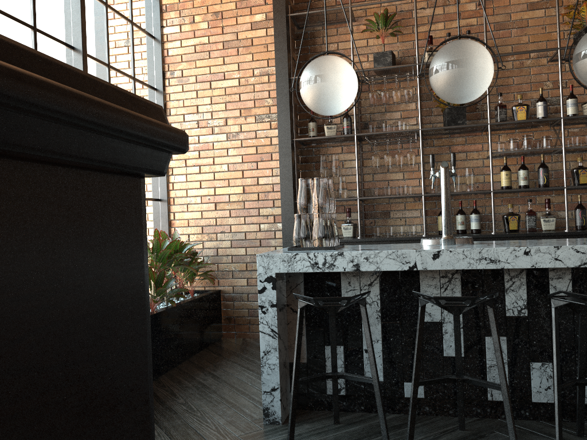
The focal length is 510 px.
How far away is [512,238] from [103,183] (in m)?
4.24

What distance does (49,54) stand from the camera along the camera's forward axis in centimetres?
349

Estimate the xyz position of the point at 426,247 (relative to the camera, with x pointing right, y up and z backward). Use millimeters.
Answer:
(693, -145, -2653)

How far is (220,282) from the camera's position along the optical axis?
481 cm

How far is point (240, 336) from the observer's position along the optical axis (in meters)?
4.76

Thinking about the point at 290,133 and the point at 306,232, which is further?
the point at 290,133

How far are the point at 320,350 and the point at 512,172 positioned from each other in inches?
110

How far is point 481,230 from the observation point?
466 cm

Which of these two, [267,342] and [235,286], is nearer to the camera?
[267,342]

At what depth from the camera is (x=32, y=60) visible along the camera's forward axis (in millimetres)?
270

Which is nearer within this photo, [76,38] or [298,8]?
[76,38]

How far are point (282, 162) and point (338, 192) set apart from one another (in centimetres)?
59

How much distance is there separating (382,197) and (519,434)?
241 centimetres

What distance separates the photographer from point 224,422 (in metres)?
2.73

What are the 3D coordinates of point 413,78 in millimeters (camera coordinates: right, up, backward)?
(1097, 1290, -4642)

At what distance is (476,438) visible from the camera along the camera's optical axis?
2407mm

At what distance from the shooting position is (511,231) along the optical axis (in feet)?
14.3

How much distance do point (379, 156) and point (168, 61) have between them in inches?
87.9

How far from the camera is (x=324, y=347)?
2.83m

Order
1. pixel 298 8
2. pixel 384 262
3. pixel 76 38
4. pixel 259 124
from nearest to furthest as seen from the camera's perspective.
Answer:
pixel 384 262
pixel 76 38
pixel 259 124
pixel 298 8

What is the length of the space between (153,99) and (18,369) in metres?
4.92

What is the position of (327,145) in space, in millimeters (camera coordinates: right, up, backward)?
(335, 734, -4990)

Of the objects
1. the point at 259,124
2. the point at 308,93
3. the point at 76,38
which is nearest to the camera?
the point at 308,93
